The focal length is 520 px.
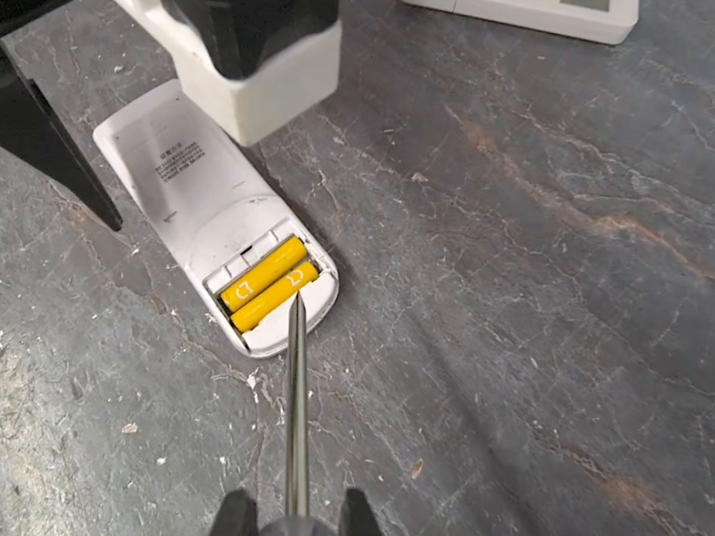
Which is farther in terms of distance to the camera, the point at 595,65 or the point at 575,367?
the point at 595,65

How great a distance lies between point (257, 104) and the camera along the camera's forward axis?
109mm

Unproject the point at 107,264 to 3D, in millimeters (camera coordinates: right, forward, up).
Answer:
(-123, 240, 2)

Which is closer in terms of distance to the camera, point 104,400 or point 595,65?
point 104,400

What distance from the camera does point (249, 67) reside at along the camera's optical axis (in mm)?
100

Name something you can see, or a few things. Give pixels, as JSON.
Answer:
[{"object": "clear-handled screwdriver", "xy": [296, 401]}]

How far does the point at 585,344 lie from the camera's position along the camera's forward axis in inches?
9.61

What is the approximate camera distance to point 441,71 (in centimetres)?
29.5

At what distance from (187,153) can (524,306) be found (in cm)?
17.4

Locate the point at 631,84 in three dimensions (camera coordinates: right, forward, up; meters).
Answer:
(0.148, 0.299, 0.095)

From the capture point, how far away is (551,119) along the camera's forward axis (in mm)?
287

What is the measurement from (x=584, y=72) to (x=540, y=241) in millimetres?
106

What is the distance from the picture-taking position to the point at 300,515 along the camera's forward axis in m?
0.088

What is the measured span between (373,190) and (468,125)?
64 millimetres

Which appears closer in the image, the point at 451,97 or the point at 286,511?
the point at 286,511

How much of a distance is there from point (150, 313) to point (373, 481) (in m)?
0.120

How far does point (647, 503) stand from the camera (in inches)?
8.78

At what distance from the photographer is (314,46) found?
10.8cm
